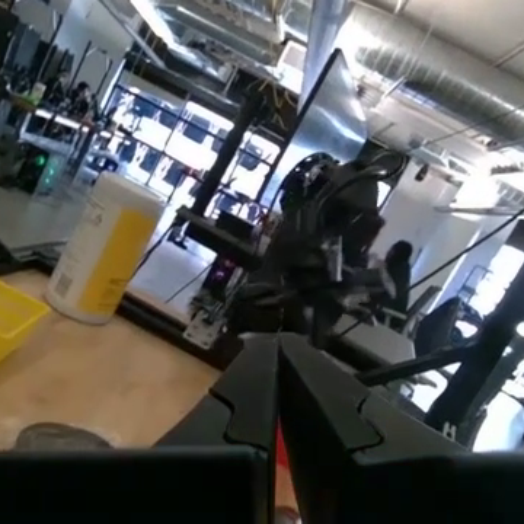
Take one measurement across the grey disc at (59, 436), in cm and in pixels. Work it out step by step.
Physical size ≈ 8.1 cm
Edges: (18, 436), (101, 436)
Apparent size = 101 - 18 = 83 px
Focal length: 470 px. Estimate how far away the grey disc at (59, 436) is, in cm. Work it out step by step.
Depth = focal length × physical size / apparent size = 470 × 8.1 / 83 = 45.9 cm
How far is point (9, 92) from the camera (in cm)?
437.6
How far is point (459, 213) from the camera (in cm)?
484.1
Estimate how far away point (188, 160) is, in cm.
499.2
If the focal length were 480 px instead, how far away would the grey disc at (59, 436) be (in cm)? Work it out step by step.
Depth = focal length × physical size / apparent size = 480 × 8.1 / 83 = 46.8 cm
